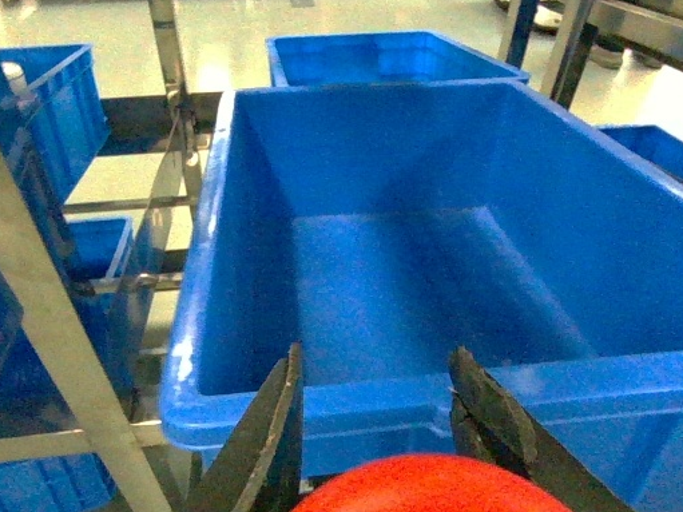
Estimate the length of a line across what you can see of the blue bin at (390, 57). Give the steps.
True span: about 33.8 cm
Endpoints: (269, 60), (489, 56)
Span in the image = sqrt((489 - 269)^2 + (60 - 56)^2) = 220 px
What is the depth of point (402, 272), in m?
0.62
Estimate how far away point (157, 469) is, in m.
0.50
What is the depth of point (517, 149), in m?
0.63
